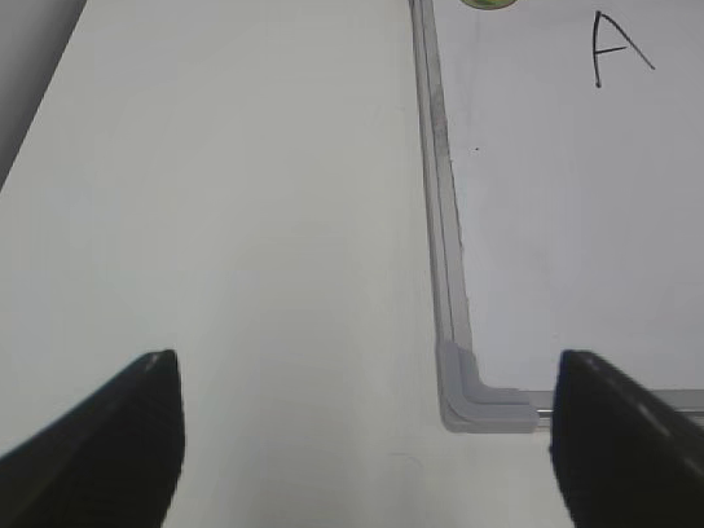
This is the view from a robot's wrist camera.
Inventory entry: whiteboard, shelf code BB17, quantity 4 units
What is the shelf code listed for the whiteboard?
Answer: BB17
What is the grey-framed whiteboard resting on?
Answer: The whiteboard is resting on a white table.
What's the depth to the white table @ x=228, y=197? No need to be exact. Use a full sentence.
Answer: The depth of the white table @ x=228, y=197 is 46 cm.
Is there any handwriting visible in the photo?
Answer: Yes, there is some handwriting in black.
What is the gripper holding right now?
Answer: The gripper is not holding anything.
